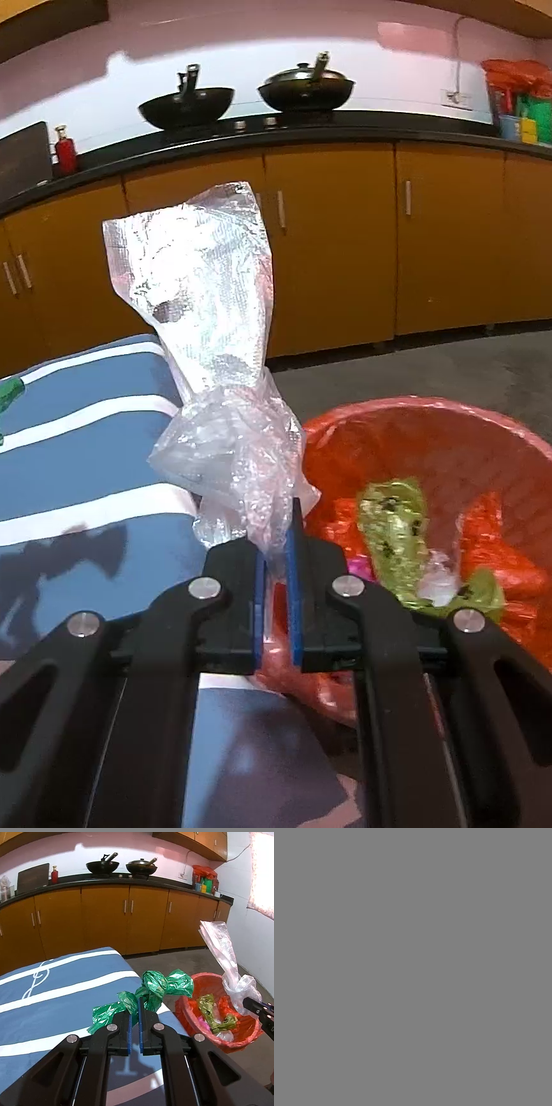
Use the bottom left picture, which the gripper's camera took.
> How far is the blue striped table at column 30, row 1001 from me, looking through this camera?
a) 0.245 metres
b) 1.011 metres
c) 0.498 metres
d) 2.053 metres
a
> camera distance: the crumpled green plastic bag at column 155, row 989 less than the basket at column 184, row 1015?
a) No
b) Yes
b
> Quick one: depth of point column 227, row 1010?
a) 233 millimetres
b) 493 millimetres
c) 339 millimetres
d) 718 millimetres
c
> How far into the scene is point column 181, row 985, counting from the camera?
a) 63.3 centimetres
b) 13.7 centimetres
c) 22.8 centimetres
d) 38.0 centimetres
b
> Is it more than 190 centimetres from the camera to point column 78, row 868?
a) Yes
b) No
b
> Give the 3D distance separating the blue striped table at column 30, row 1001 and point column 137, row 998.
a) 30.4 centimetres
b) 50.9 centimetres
a
